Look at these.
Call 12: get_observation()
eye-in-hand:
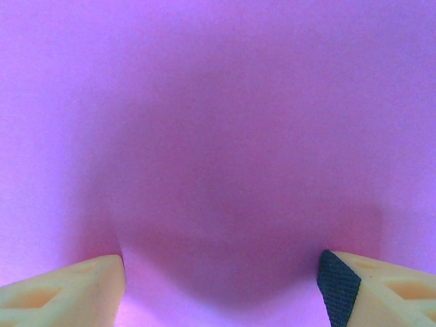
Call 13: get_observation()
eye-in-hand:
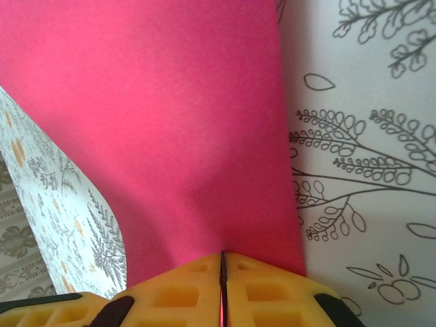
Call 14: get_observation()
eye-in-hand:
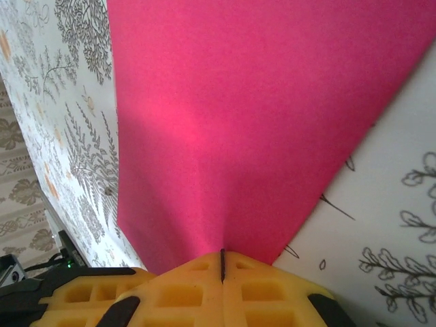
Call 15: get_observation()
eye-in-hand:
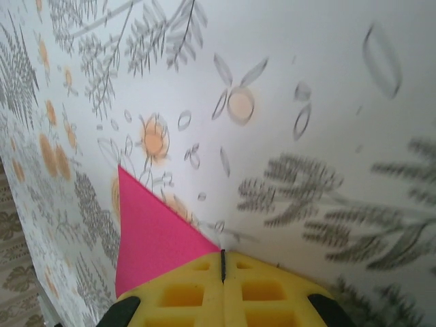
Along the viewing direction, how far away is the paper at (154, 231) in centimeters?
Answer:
The camera is 12.7 cm from the paper at (154, 231).
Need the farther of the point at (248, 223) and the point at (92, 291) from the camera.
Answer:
Probably the point at (92, 291).
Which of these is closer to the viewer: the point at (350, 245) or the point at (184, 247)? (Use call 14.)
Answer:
The closer one is the point at (350, 245).
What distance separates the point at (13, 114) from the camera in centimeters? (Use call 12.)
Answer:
Approximately 8.1 cm.
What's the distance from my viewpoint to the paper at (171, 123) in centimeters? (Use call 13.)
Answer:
It's roughly 8.7 cm from the lens.
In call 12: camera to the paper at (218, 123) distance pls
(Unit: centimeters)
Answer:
That's 8.2 cm.
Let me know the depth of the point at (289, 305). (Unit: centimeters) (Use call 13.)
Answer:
5.8 cm from the camera.
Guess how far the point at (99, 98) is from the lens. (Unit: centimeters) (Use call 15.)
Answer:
That's 13.4 cm.
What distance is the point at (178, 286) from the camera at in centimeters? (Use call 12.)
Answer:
I'd estimate 9.4 cm.
